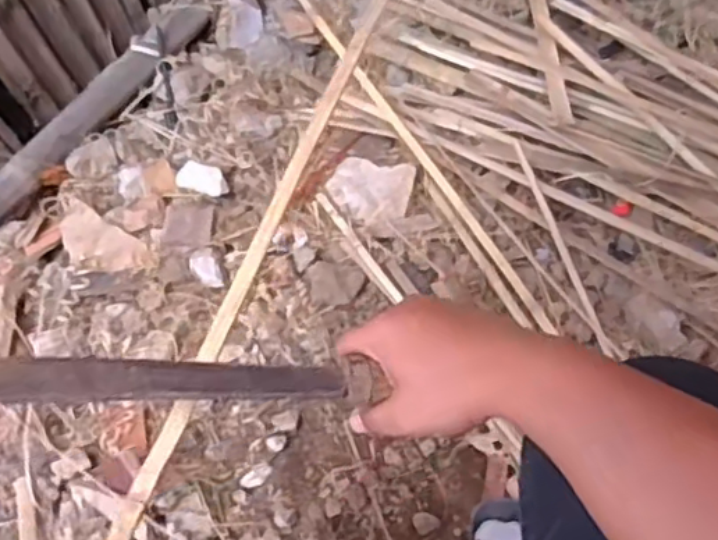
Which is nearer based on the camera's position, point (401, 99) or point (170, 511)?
point (170, 511)

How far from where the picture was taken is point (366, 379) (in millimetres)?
475

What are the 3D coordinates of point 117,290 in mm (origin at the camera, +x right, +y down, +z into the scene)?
(-279, 24, 955)

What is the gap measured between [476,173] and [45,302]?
0.547 meters

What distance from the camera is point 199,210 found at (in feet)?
3.251

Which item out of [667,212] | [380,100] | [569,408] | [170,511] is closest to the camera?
[569,408]

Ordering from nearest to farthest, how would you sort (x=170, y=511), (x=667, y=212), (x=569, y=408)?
(x=569, y=408)
(x=170, y=511)
(x=667, y=212)

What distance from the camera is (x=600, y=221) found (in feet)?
3.281

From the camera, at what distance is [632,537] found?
39.1 cm

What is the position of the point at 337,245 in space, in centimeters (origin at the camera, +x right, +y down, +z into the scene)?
(-2.5, -3.1, 100.4)

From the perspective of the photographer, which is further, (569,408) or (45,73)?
(45,73)

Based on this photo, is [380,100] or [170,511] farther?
[380,100]

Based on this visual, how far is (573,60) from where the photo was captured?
1049mm

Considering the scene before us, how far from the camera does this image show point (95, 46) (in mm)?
1074

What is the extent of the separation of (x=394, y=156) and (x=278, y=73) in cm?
22.5

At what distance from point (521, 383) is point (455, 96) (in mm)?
724

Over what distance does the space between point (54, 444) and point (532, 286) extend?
57.0 centimetres

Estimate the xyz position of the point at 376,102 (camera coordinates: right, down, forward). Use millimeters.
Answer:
(26, -232, 1084)

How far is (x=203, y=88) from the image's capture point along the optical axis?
43.23 inches

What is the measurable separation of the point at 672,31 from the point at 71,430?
0.962 meters

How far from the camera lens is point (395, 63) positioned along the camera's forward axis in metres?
1.123

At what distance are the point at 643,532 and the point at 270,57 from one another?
3.031ft

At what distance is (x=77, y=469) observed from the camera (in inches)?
34.16
